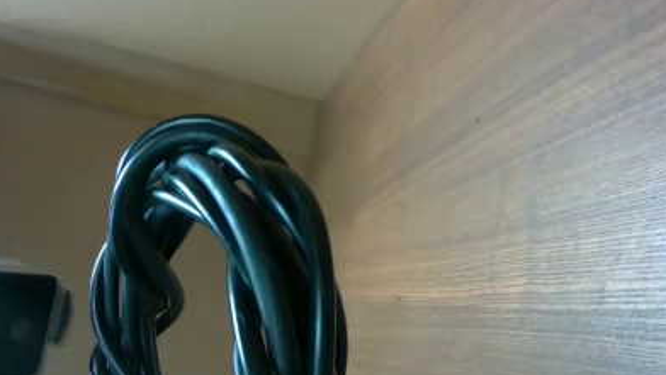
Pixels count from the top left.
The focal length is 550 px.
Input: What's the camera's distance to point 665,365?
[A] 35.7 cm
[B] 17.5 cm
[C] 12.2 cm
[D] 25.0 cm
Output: D
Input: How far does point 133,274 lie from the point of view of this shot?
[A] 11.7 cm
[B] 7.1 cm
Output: A
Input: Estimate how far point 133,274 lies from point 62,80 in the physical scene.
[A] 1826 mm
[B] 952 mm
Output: B
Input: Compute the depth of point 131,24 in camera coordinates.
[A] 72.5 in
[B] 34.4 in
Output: B
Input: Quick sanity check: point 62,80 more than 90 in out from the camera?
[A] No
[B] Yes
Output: A
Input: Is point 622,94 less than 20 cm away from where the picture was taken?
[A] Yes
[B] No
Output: B
